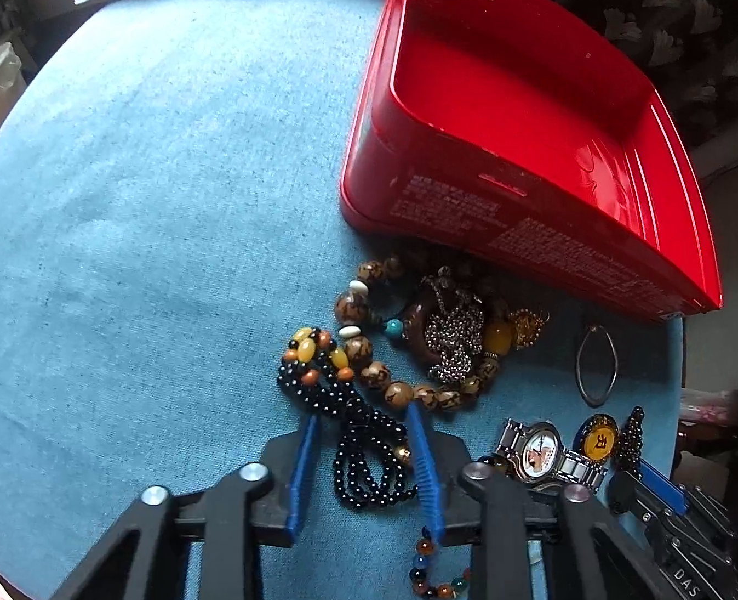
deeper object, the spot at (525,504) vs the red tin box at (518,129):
The red tin box at (518,129).
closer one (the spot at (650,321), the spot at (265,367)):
The spot at (265,367).
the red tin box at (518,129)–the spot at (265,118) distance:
155 millimetres.
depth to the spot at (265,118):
139 millimetres.
